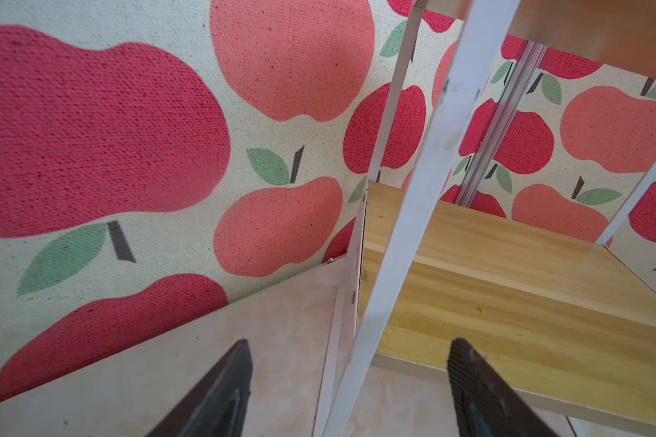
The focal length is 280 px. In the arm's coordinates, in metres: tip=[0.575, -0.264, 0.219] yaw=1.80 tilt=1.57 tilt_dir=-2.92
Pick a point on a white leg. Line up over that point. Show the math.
White leg: pixel (411, 231)
Where the gripper would land: (328, 423)
Gap right in the picture ≈ 0.018 m
Gap up in the picture ≈ 0.027 m
Picture right, in the arm's axes = (cos(yaw), sin(yaw)) = (cos(1.80), sin(1.80)) = (-0.227, 0.974)
Picture up, in the arm's axes = (-sin(yaw), cos(yaw)) = (-0.974, -0.227)
Move = gap right * picture right + gap up * picture up = 0.018 * (-0.227, 0.974) + 0.027 * (-0.974, -0.227) = (-0.030, 0.011) m
Target = tip + move = (0.575, -0.264) + (-0.030, 0.011) = (0.545, -0.253) m
Distance to move = sqrt((-0.030)^2 + 0.011^2) = 0.032 m
Already lined up (within 0.02 m)? 0.032 >= 0.02, so no
